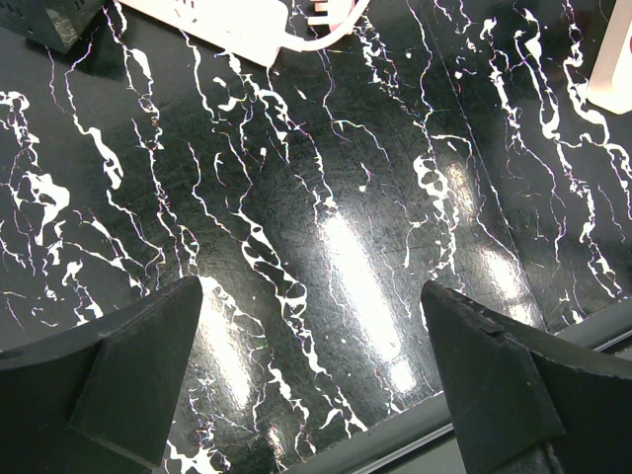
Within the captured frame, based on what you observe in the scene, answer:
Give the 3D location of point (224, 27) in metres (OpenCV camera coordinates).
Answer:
(-0.072, -0.165, 0.295)

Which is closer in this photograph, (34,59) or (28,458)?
(28,458)

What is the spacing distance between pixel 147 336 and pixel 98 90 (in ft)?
0.94

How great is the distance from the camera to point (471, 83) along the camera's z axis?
0.35m

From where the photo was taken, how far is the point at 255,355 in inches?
12.80

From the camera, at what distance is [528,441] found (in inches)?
3.00

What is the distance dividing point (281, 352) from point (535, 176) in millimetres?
281

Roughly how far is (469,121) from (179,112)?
0.25 m

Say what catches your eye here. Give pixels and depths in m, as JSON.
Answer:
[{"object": "white block", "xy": [227, 25], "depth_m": 0.293}, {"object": "black marbled bench", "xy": [326, 197], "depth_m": 0.331}]

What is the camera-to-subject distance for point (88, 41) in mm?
308

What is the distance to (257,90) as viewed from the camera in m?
0.32

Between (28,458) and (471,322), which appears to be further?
(471,322)

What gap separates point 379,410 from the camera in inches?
13.32

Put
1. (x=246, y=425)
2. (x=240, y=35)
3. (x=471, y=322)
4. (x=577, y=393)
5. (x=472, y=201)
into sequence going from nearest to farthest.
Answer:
(x=577, y=393) < (x=471, y=322) < (x=240, y=35) < (x=246, y=425) < (x=472, y=201)

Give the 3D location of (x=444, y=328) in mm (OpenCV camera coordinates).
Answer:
(42, 29, 126)

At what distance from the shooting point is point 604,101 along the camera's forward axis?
0.35 metres

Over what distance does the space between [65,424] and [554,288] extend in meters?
0.39

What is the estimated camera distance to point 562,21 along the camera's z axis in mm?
356
